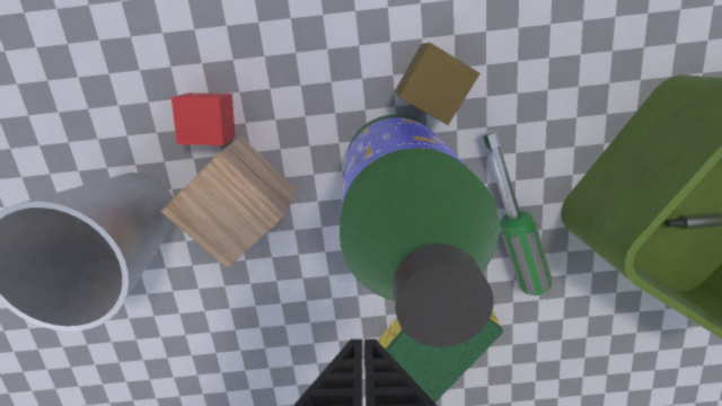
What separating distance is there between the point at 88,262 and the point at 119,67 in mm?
126

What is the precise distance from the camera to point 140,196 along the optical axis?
0.259 m

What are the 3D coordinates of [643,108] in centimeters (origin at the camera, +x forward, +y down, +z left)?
(27.9, -6.2, -18.6)

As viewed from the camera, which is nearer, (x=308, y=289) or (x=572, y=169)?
(x=572, y=169)

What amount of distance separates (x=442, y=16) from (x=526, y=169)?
118 mm

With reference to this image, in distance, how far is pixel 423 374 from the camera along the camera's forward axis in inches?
12.74

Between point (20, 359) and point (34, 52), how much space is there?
0.246 m

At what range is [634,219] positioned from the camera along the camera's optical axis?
0.783ft

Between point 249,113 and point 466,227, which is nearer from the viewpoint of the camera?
point 466,227

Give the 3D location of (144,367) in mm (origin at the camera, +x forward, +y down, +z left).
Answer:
(349, 135, 178)

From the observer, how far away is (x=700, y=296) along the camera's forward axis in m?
0.319

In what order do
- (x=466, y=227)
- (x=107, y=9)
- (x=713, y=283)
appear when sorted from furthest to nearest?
1. (x=713, y=283)
2. (x=107, y=9)
3. (x=466, y=227)

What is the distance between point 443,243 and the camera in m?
0.142

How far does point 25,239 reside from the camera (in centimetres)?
23.6

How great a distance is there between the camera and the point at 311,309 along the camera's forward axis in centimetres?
33.2

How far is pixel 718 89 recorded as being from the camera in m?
0.234

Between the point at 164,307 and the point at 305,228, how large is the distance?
0.131 m
